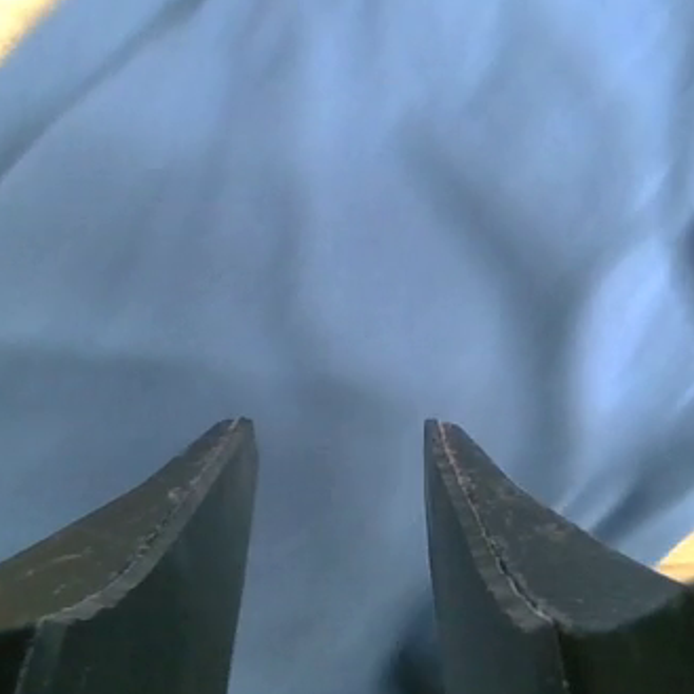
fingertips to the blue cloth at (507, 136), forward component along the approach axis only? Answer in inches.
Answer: 5in
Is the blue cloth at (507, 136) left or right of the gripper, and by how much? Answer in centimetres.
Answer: 5cm to the right
